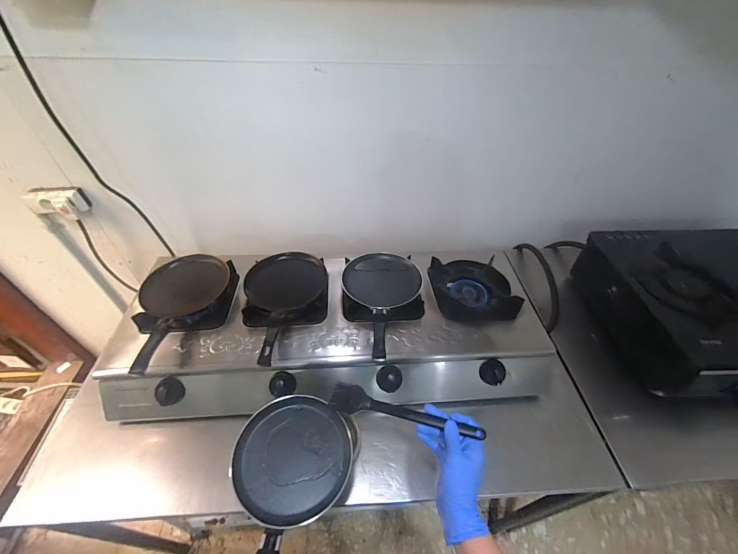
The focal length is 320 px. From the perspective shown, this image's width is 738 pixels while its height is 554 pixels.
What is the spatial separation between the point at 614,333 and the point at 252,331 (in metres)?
0.876

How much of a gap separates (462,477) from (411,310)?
1.131ft

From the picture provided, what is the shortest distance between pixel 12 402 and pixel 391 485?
186.7 cm

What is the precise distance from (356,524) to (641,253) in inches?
48.76

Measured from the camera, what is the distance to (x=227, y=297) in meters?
0.722

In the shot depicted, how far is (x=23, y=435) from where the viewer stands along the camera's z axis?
3.847 feet

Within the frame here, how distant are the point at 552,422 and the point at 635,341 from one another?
28.8cm

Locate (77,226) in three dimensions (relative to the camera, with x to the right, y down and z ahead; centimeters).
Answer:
(-84.8, -14.7, 93.7)

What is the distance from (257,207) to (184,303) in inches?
16.85

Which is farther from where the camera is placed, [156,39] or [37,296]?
[37,296]

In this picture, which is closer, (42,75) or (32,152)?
(42,75)

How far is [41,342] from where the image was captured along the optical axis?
4.371 ft

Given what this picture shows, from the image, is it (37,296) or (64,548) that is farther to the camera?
(37,296)

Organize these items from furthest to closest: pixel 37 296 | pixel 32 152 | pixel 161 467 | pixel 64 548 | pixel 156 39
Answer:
pixel 37 296 > pixel 64 548 > pixel 32 152 > pixel 156 39 > pixel 161 467

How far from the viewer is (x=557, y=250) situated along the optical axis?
106.4cm

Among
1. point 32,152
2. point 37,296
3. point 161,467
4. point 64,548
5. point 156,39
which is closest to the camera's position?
point 161,467

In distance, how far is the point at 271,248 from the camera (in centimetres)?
107.7

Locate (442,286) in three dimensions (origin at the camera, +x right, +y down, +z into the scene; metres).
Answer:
(0.179, 0.022, 0.779)

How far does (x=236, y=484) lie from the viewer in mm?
476

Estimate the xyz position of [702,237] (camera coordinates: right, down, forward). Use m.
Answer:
(0.826, -0.097, 0.798)

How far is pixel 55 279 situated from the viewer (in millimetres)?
1139

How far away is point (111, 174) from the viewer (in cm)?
86.2

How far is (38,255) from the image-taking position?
107.0cm
